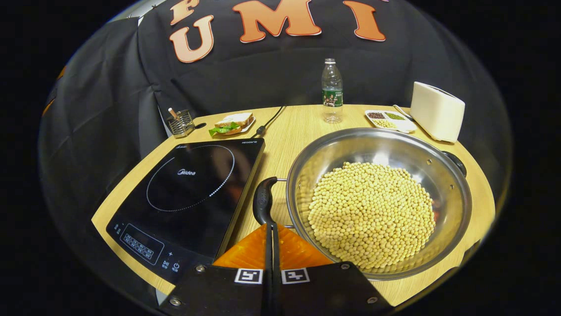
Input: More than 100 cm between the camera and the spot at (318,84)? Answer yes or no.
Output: No
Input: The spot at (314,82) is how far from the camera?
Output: 62.6 cm
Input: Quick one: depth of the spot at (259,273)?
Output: 6.2 cm
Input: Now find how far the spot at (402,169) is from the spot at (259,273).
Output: 31.0 cm
